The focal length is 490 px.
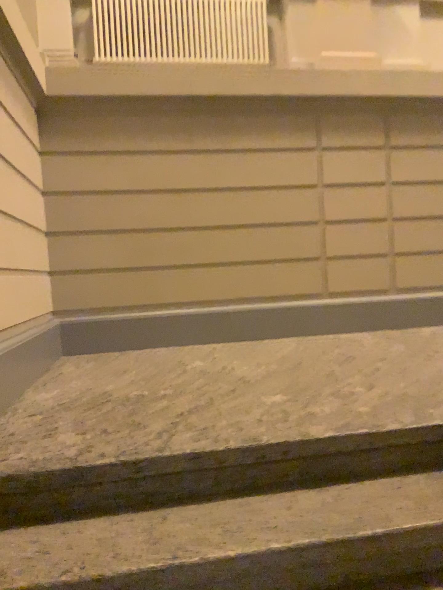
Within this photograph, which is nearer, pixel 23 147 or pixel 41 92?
pixel 23 147

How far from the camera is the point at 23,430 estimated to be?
1.81 meters

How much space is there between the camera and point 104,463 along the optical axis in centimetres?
151

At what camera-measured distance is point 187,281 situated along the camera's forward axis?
12.9 ft

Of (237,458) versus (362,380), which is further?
(362,380)

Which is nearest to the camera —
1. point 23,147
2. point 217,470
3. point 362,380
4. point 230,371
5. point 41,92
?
point 217,470

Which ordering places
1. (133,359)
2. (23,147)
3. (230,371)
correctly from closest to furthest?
(230,371) < (23,147) < (133,359)

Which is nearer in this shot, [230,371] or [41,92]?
[230,371]

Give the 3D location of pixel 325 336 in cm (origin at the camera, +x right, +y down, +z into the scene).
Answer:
(77, 35, 360)

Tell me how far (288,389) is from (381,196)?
2.55 meters

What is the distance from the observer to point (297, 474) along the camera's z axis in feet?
5.26

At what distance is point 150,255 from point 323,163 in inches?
63.5

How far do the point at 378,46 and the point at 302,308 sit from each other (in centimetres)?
232

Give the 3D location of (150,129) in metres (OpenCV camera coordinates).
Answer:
(-0.55, -1.24, 3.83)

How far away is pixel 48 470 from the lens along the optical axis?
4.87 feet

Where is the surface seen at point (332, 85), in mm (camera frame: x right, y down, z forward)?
(904, -1647, 3984)

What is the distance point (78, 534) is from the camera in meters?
1.36

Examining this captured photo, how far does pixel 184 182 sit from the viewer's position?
153 inches

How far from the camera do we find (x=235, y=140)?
395 cm

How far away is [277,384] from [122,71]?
2.72m

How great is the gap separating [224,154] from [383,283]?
1714mm

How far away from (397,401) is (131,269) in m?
2.46

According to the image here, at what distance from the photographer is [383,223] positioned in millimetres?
4152
